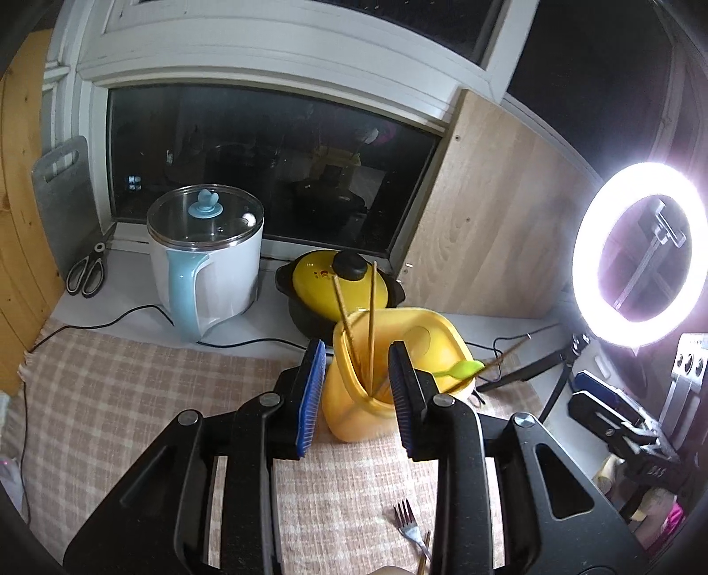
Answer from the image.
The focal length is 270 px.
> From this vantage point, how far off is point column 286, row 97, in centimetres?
34.8
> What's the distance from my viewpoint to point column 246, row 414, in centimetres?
6.7
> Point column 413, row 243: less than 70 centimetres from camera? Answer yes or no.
yes
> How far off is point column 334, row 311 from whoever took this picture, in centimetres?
34.6
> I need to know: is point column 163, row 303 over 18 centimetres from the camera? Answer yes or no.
yes
